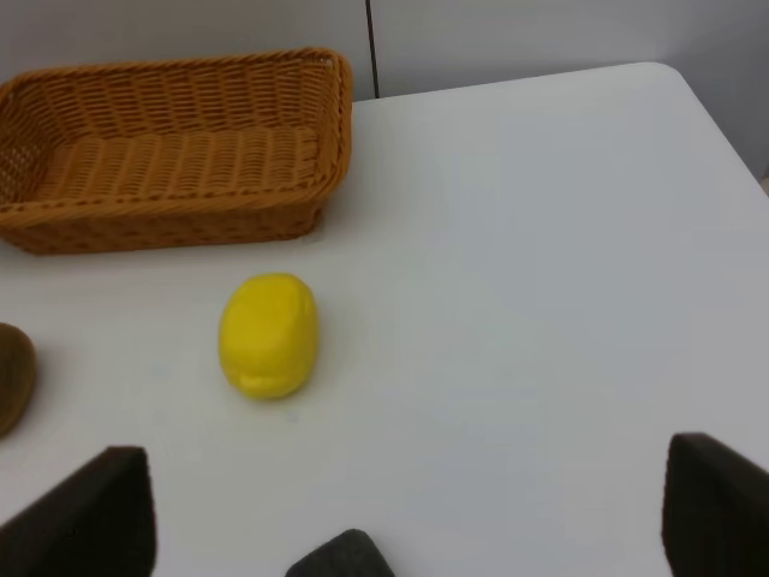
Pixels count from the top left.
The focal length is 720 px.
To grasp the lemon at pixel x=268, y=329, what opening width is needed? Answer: 6.0 centimeters
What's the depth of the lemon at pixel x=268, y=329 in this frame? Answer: 42.2 centimeters
